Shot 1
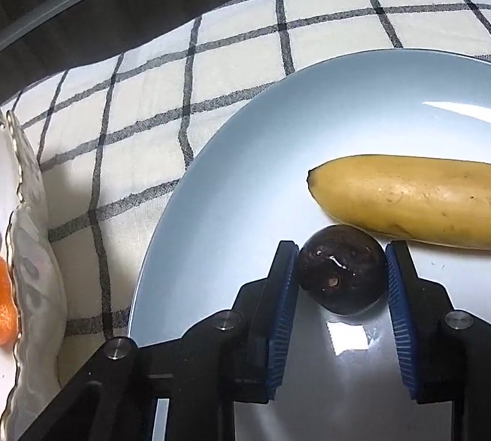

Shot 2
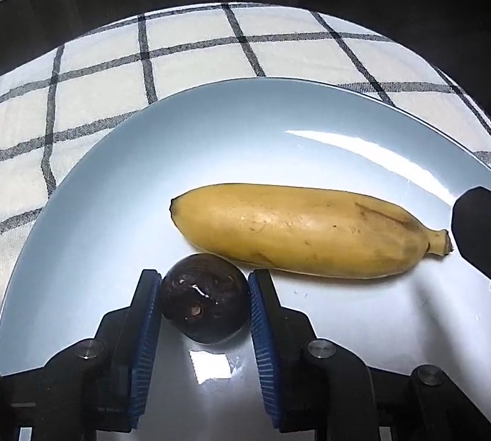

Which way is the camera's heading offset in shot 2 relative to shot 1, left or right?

right

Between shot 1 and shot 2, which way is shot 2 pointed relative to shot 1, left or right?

right

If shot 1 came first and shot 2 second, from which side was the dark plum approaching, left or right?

right

